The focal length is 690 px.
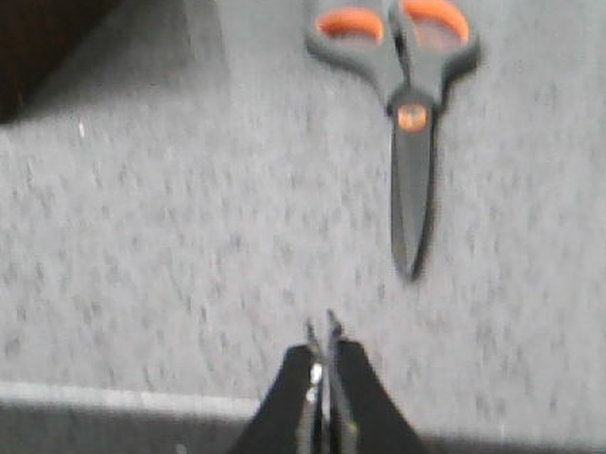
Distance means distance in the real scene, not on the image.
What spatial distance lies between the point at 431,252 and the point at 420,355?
4.2 centimetres

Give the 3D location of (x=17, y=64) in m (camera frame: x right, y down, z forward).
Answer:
(-0.121, -0.069, 0.300)

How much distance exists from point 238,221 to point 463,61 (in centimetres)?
13.6

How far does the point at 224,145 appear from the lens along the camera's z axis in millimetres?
273

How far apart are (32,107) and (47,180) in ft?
0.20

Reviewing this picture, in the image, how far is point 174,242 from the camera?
0.23 metres

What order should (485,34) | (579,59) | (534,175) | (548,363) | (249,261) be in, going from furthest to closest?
1. (485,34)
2. (579,59)
3. (534,175)
4. (249,261)
5. (548,363)

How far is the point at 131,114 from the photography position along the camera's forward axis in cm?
29.7

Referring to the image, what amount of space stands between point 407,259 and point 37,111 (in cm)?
18.3

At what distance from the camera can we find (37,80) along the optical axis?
317mm

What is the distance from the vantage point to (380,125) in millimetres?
278

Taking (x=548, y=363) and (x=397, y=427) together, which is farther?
(x=548, y=363)

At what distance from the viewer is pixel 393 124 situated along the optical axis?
267mm

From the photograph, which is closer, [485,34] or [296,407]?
[296,407]

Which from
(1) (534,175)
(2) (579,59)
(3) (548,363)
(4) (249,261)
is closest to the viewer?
(3) (548,363)

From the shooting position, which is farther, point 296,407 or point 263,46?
point 263,46

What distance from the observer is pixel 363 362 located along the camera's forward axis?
0.10 metres

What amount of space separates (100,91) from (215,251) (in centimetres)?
13.0

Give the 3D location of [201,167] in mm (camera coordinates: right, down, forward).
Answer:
(-38, -22, 262)

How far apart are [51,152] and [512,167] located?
17.6cm

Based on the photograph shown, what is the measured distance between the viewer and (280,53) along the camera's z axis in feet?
1.11

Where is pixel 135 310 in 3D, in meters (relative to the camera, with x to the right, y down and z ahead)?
(-0.048, 0.024, 0.203)

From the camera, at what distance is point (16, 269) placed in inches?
8.72
